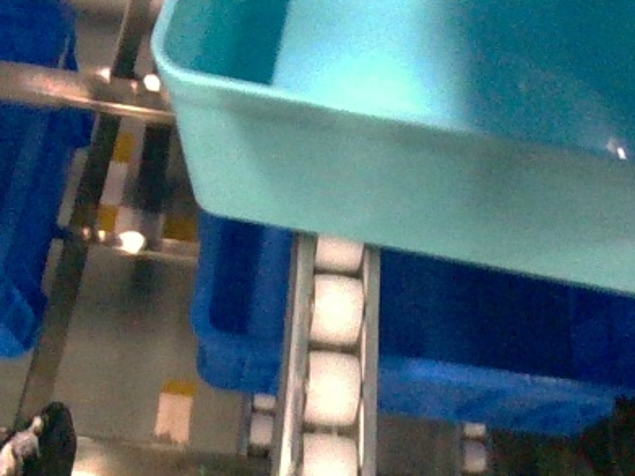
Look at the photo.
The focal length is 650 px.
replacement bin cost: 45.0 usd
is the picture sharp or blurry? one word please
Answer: blurry
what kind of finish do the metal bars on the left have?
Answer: shiny, with bright reflections
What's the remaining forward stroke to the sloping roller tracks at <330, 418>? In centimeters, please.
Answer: ~12.7 cm
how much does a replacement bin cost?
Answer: 45.0 usd
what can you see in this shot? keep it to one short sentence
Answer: a teal bin, some blue bins, metal rails and tracks with white rollers.
